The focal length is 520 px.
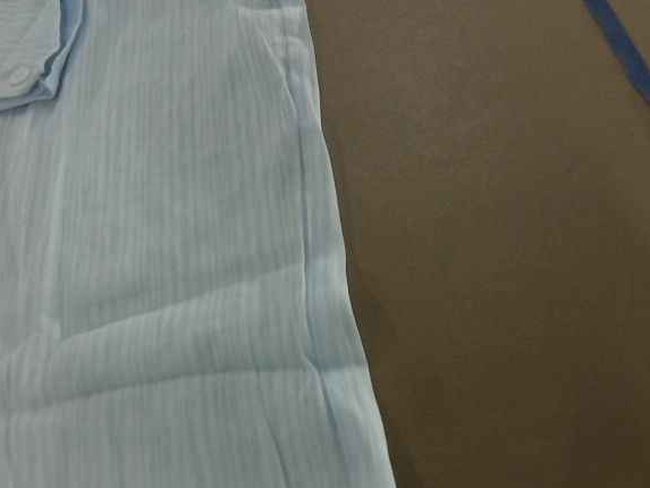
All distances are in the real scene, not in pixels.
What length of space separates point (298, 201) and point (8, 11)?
230 mm

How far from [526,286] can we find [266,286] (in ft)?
0.328

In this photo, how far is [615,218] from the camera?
7.80 inches

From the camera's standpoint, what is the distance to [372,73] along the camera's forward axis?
0.808 ft

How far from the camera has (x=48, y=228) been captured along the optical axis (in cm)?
24.4

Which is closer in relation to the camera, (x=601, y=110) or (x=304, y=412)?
(x=304, y=412)

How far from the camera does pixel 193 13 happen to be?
0.923ft

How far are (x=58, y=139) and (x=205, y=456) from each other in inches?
6.92

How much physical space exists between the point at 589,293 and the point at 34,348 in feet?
0.724

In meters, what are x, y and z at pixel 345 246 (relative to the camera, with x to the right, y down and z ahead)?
(0.008, 0.001, 0.214)

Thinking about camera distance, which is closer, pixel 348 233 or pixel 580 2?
pixel 348 233

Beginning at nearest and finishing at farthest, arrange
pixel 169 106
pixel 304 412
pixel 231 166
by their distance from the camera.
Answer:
1. pixel 304 412
2. pixel 231 166
3. pixel 169 106

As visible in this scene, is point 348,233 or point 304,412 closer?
point 304,412

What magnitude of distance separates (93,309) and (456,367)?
0.150 m

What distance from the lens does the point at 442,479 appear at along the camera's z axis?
0.175 m

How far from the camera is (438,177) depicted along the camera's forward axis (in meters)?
0.219

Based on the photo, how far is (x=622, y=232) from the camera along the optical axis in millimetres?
195

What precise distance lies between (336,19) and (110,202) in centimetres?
14.2

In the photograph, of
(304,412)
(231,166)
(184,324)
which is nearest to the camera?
(304,412)

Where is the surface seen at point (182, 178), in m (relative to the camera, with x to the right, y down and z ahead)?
(-0.066, -0.030, 0.241)

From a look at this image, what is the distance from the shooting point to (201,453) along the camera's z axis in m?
0.191

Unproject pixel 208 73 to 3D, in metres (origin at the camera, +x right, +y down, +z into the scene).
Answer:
(-0.059, -0.086, 0.263)

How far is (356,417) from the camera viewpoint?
185mm
